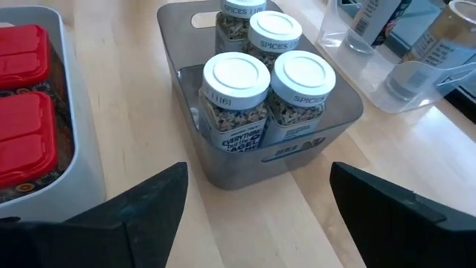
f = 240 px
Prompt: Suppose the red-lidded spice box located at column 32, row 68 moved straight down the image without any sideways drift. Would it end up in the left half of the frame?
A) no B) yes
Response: B

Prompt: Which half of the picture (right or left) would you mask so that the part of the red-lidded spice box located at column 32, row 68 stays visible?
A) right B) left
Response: A

